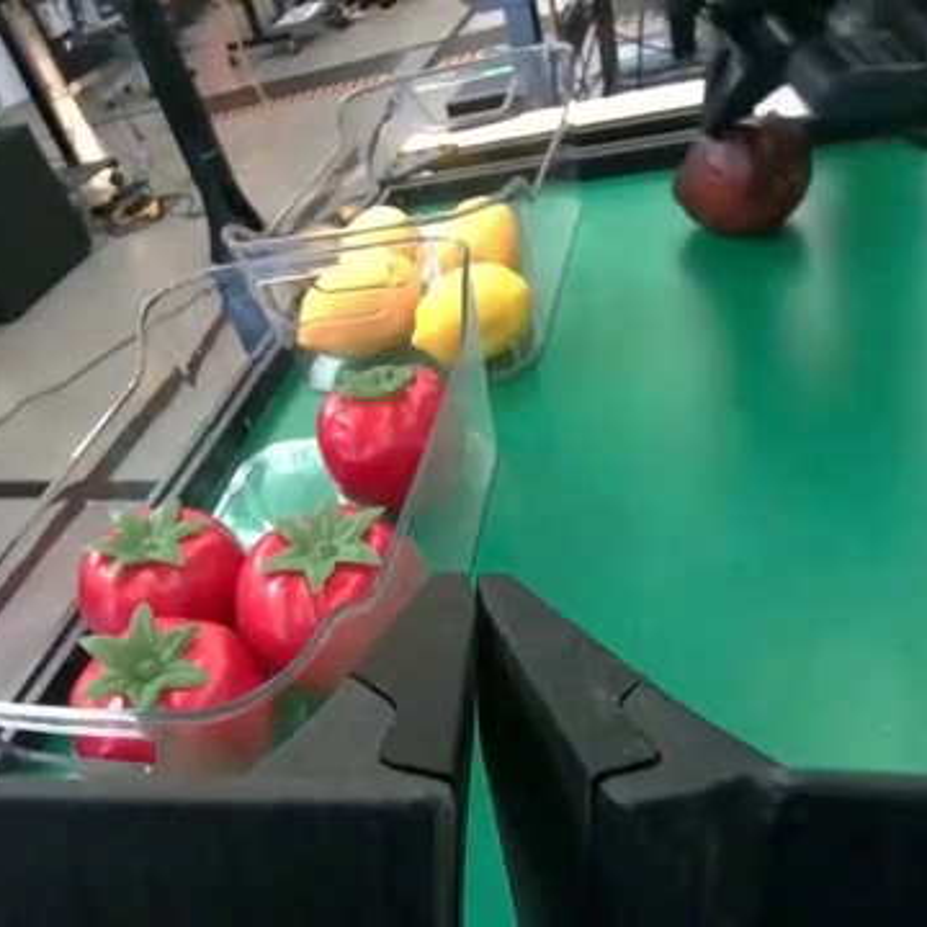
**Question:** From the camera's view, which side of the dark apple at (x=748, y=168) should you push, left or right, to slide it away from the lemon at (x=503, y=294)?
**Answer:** left

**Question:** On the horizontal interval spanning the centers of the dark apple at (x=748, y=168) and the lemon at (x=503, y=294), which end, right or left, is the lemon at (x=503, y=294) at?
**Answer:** left

